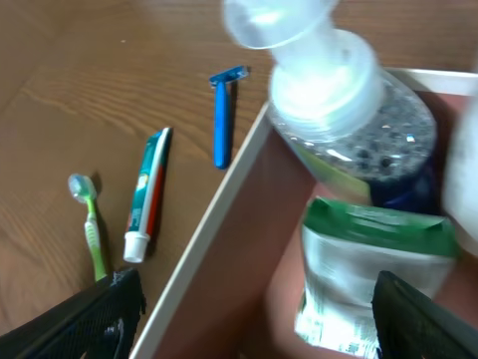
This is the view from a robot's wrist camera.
In this image, how far are the gripper's fingertips from the green-and-white toothbrush in cm? A rough figure will do. Answer in JSON. Answer: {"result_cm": 33}
In this image, how far are the gripper's fingertips from the toothpaste tube in cm? A rough figure will do. Answer in JSON. Answer: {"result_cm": 22}
